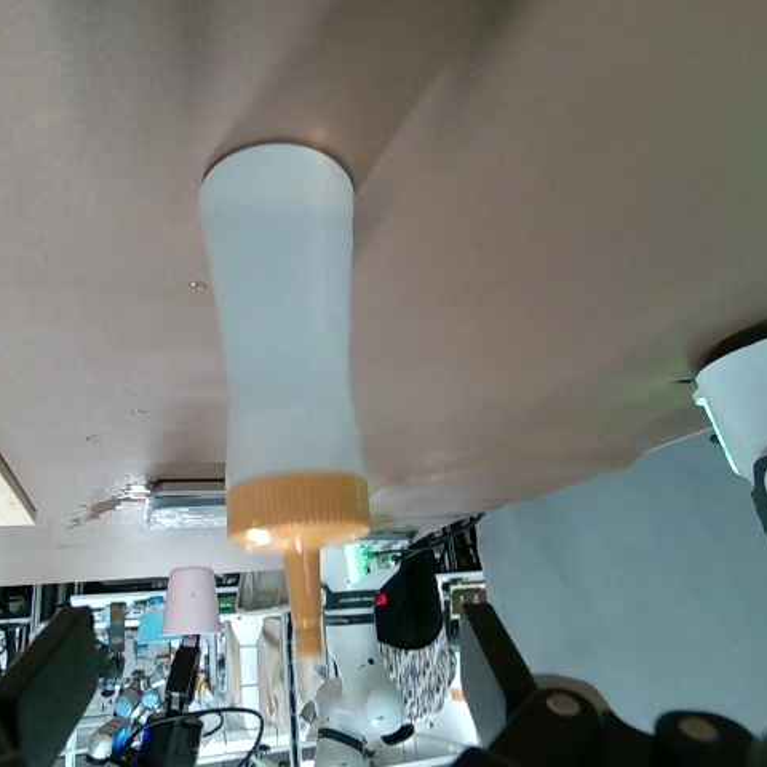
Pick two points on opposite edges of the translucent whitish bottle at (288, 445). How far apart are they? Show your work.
True size ≈ 19.9 cm
Edges: (273, 144), (299, 651)
Size in the image = √((299 − 273)² + (651 − 144)²) = 508 px
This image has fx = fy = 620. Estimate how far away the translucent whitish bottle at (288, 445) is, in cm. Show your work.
Distance = focal length × true size / size in the image = 620 × 19.9 / 508 = 24.3 cm
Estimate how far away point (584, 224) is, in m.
0.330
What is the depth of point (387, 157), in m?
0.270
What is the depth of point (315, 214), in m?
0.250
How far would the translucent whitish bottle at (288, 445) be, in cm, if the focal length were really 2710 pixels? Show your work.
Distance = focal length × true size / size in the image = 2710 × 19.9 / 508 = 106.2 cm
